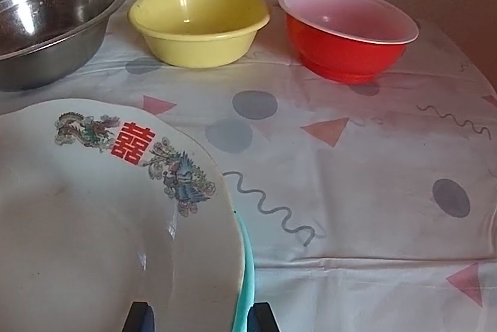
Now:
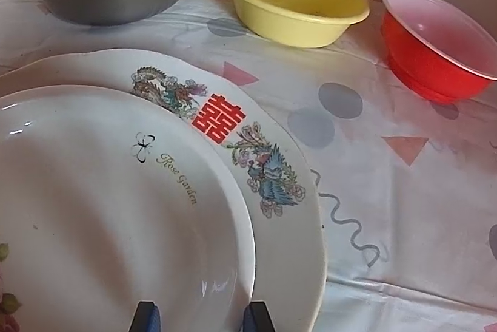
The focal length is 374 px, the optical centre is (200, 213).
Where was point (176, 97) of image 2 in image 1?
[94, 133]
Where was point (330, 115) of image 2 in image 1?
[245, 119]
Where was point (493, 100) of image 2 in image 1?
[415, 67]
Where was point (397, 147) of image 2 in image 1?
[318, 132]
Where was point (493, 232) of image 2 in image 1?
[436, 188]
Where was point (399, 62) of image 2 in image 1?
[308, 56]
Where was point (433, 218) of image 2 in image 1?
[367, 188]
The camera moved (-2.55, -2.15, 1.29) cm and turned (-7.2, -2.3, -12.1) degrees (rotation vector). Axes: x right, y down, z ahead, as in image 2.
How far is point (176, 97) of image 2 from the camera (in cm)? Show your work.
Same point in image 1: (94, 133)
Lens distortion: too large to triangulate
Depth by eye: about 17.9 cm
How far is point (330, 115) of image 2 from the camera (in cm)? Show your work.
Same point in image 1: (245, 119)
Lens distortion: too large to triangulate
Depth by eye: about 22.0 cm
